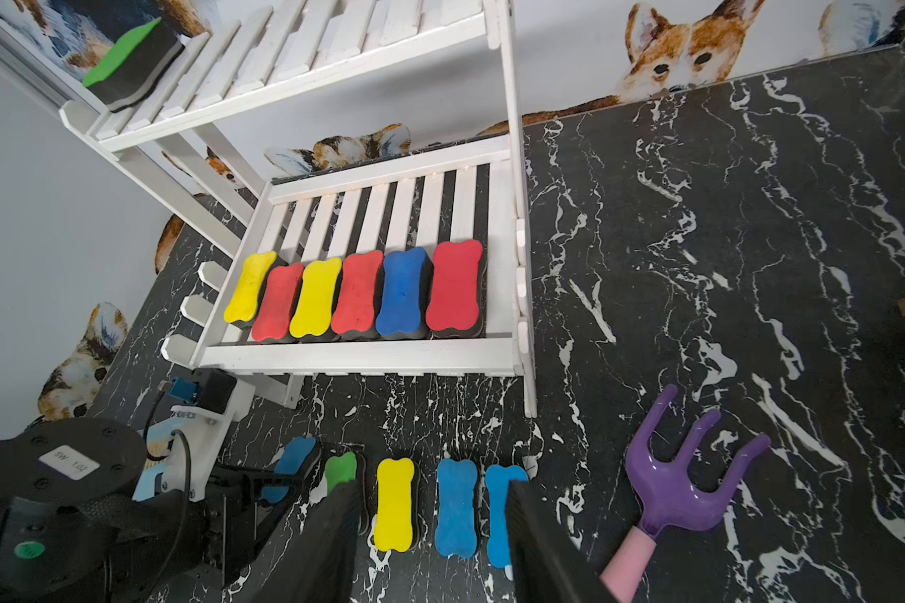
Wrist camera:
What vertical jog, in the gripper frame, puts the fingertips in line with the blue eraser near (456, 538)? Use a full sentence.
To bring the jaws onto the blue eraser near (456, 538) vertically in the wrist view, the gripper should travel 207 mm down.

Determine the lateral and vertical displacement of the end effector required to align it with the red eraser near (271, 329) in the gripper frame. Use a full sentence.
The sideways and vertical offset from the gripper's axis to the red eraser near (271, 329) is 137 mm left and 56 mm down.

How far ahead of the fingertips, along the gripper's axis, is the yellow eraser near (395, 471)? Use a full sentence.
Measured along the approach axis, the fingertips are short of the yellow eraser near (395, 471) by 166 mm.

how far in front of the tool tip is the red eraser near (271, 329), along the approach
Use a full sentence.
Ignoring sideways offset, the red eraser near (271, 329) is ahead of the fingertips along the approach axis by 181 mm.

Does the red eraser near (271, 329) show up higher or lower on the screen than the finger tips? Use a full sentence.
In the picture, the red eraser near (271, 329) appears higher than the finger tips.

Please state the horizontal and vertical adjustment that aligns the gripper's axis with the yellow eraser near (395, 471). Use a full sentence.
To center the yellow eraser near (395, 471) on the tool axis, the gripper moves 39 mm left and 196 mm down.

